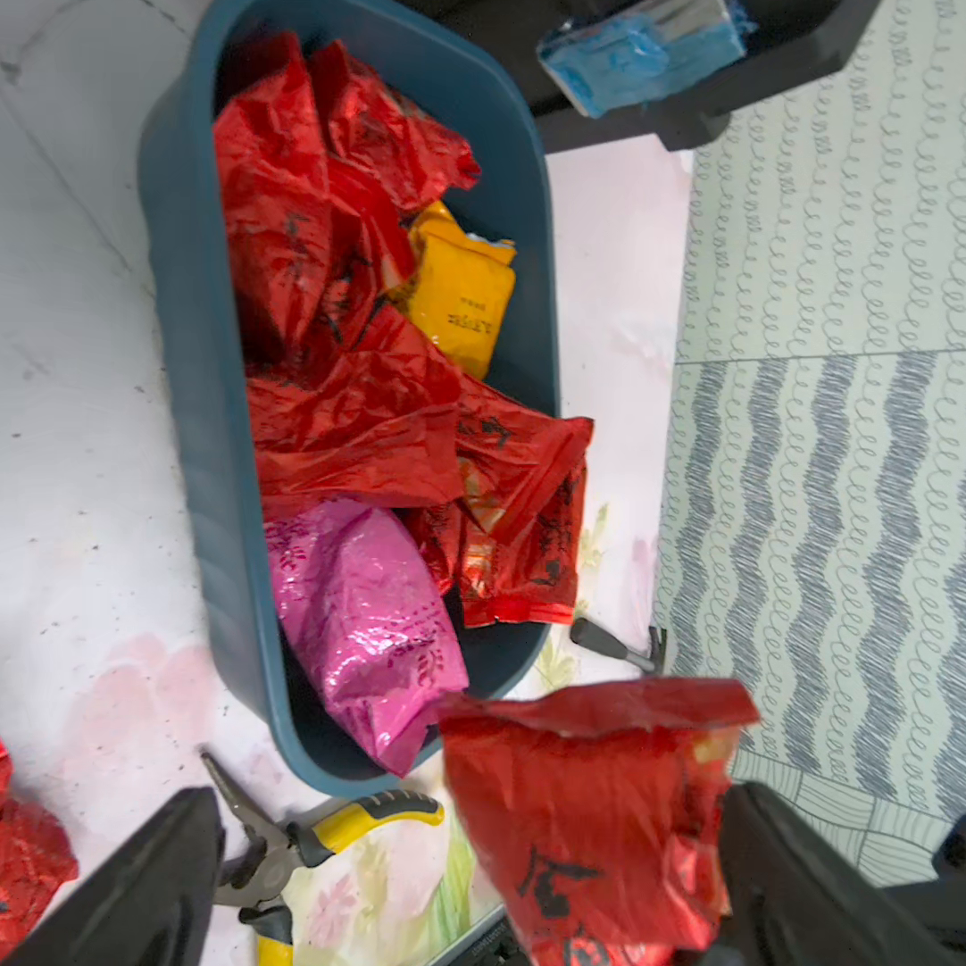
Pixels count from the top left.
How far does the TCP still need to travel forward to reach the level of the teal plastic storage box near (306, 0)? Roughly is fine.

0.15 meters.

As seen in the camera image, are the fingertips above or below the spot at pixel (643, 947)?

In the camera image, the fingertips are above the spot at pixel (643, 947).

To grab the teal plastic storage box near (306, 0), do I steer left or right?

My answer: left.

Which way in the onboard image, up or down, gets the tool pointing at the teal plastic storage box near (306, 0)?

Up from the camera's view.

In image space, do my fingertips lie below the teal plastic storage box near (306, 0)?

Yes.

